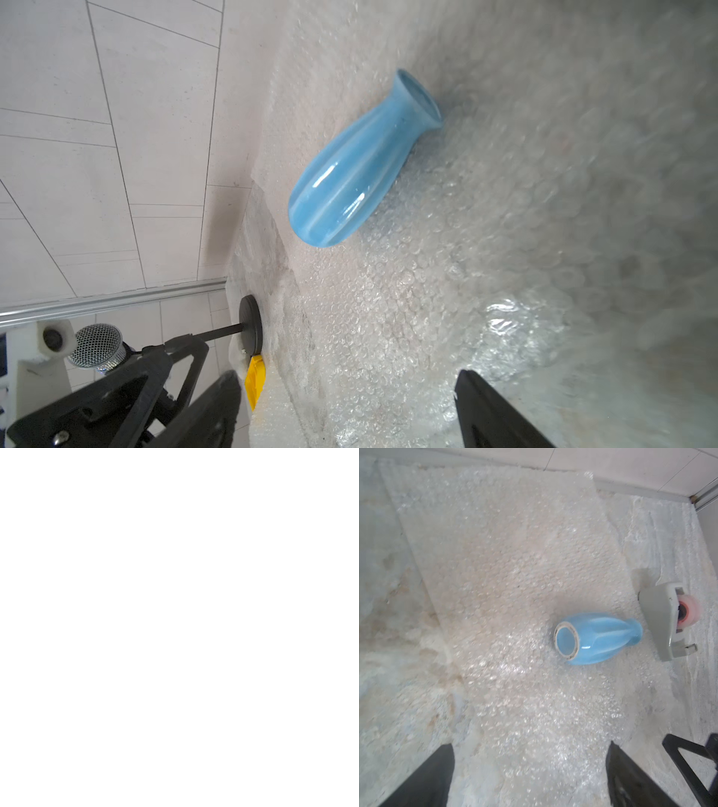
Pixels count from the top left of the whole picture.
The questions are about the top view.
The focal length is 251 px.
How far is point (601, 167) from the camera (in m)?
0.101
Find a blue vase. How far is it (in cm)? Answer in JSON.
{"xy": [361, 162], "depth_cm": 14.8}
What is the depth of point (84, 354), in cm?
31.7
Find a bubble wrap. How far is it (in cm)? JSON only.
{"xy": [428, 291], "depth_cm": 17.6}
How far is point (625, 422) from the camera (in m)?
0.100
